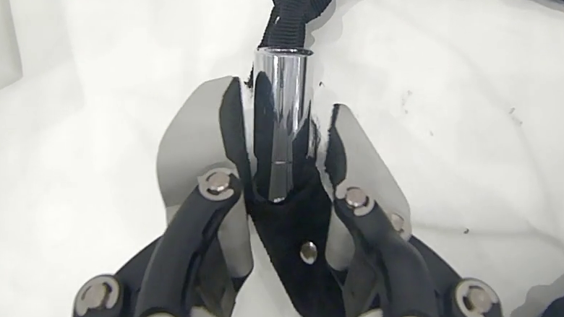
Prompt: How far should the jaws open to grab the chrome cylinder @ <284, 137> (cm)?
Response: Around 1.8 cm

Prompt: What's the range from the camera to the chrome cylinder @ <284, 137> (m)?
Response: Around 0.106 m

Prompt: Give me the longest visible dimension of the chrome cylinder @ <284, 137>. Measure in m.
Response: Around 0.047 m

